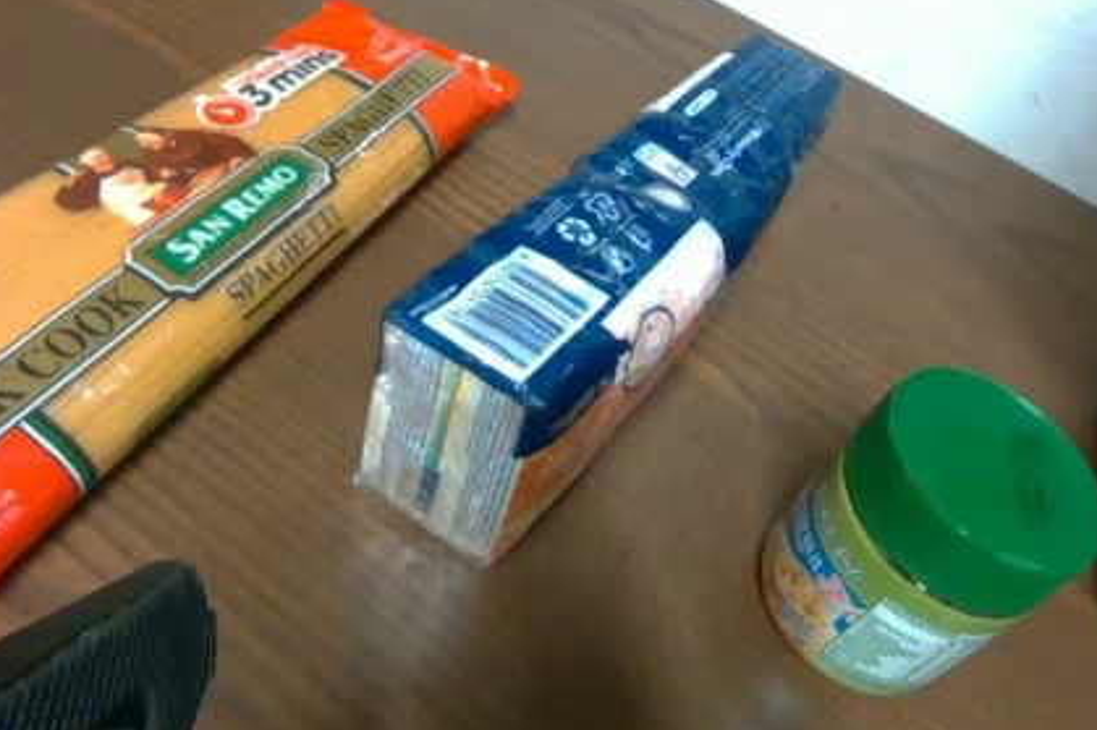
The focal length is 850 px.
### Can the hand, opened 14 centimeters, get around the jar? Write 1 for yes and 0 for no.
1

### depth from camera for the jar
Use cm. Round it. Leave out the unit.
21

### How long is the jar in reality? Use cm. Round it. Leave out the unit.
10

